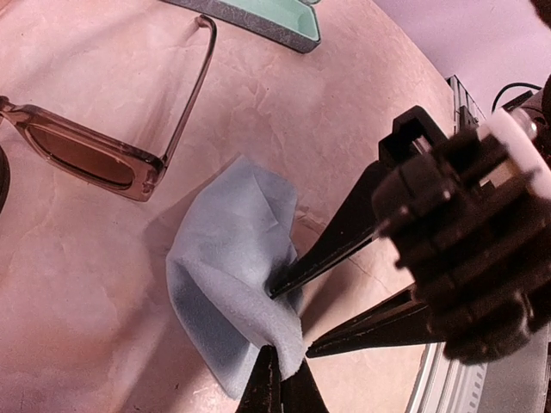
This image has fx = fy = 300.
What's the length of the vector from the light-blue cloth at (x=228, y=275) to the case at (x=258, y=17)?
Going straight from the light-blue cloth at (x=228, y=275) to the case at (x=258, y=17) covers 185 millimeters.
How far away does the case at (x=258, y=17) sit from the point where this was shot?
From the viewpoint of this photo, the case at (x=258, y=17) is 198 millimeters away.
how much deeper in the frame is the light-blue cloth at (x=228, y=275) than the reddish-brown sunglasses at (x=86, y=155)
From the camera, the light-blue cloth at (x=228, y=275) is more distant than the reddish-brown sunglasses at (x=86, y=155) by 31 millimeters.
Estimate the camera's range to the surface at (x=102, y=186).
The surface at (x=102, y=186) lies at roughly 122 millimeters from the camera.
